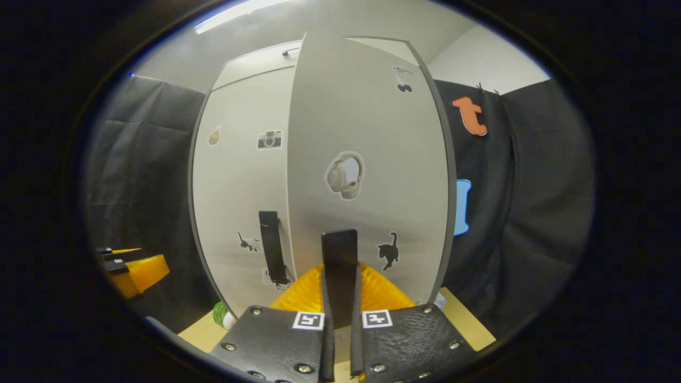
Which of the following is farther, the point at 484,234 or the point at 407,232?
the point at 484,234

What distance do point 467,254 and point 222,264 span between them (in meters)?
1.019

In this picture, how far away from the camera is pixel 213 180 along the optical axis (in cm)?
25.4

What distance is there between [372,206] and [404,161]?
0.085 m

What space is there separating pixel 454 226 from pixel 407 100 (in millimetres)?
246

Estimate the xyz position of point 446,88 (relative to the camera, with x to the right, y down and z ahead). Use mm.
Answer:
(578, -677, 620)

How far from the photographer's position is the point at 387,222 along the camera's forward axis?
218mm

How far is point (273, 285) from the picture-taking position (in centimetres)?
26.3

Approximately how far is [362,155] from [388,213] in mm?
92

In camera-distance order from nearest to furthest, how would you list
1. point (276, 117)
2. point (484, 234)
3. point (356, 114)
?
1. point (356, 114)
2. point (276, 117)
3. point (484, 234)

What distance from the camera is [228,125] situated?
0.251 m

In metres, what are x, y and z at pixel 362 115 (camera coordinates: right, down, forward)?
(0.028, -0.124, 0.208)

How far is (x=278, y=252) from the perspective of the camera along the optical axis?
0.710 feet

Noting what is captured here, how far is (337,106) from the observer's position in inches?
7.91

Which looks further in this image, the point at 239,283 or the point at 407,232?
the point at 239,283

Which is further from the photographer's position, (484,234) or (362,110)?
(484,234)

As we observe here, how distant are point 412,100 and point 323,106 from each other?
0.149 meters

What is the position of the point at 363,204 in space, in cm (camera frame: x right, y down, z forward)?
(2.8, 1.2, 21.1)

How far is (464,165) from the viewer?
64.1cm

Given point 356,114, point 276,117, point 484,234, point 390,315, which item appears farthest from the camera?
point 484,234

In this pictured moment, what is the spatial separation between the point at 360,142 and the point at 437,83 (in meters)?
0.918

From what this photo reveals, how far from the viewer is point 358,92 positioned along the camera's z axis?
205 millimetres

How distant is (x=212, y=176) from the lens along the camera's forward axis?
254 mm
